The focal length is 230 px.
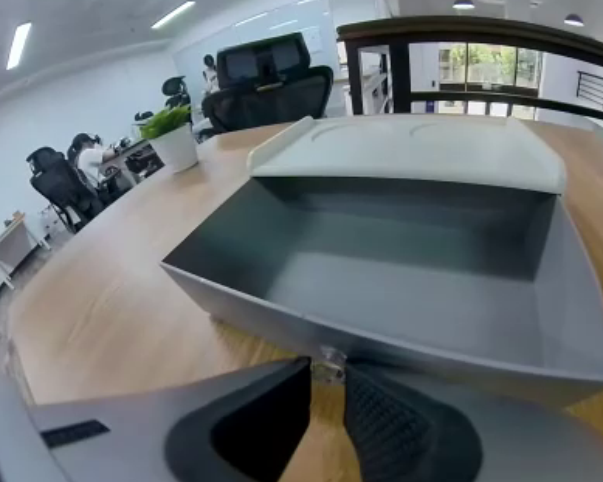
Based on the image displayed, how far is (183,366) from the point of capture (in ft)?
0.500

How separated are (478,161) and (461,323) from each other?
0.373ft

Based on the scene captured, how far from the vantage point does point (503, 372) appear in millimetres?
74

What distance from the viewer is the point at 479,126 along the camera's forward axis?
17.8cm

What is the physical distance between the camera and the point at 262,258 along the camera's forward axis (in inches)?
8.26

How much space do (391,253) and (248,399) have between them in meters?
0.156

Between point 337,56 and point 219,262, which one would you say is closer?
point 219,262

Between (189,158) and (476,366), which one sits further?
(189,158)

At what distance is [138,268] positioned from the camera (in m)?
0.268

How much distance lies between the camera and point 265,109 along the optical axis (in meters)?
0.859

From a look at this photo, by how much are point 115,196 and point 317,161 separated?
2616mm

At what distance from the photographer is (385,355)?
3.88 inches

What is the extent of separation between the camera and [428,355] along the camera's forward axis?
0.088 m

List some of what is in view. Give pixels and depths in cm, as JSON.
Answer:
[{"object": "drawer", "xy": [416, 289], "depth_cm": 15.5}]

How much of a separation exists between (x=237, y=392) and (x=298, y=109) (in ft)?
3.359

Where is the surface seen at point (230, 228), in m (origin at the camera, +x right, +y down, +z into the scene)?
(-0.057, -0.010, 0.185)

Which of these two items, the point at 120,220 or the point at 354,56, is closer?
the point at 120,220

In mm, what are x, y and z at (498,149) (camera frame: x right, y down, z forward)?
(154, -74, 142)
